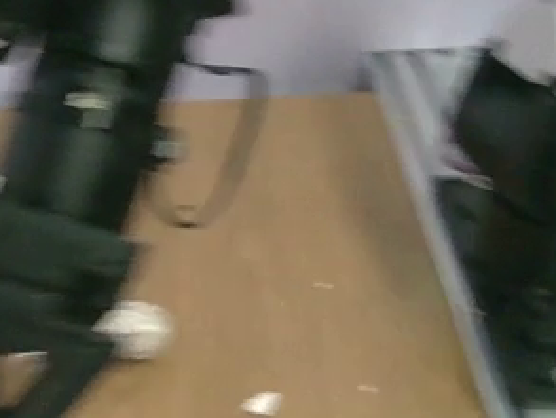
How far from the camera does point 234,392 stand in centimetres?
41.4

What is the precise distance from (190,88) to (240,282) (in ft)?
0.912

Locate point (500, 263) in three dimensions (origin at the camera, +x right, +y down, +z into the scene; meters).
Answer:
(0.130, 0.032, 0.448)

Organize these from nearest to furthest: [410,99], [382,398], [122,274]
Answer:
1. [122,274]
2. [382,398]
3. [410,99]

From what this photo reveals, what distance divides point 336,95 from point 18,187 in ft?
1.514

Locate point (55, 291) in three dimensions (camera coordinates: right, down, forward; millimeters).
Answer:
(-67, 25, 218)

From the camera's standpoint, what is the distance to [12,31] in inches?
9.54

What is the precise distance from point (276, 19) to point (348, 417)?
40.1cm

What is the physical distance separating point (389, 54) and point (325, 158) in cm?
18.5

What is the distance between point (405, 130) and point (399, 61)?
0.118 metres

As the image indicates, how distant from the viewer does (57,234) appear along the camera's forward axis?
0.222 m

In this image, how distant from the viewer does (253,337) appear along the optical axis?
447 millimetres

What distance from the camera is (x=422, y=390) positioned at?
16.49 inches

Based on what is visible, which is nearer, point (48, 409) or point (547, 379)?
point (48, 409)

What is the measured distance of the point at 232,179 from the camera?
1.882 ft

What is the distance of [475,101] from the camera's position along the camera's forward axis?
415 millimetres

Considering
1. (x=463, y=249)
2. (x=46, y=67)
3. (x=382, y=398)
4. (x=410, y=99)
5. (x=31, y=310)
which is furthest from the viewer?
(x=410, y=99)

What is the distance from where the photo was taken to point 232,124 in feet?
2.085

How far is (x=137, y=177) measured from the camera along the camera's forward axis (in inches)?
10.26

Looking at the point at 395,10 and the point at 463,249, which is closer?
the point at 463,249

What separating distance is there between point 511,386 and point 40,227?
0.291 metres

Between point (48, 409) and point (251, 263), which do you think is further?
point (251, 263)

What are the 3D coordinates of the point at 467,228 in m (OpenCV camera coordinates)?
(0.128, 0.014, 0.518)
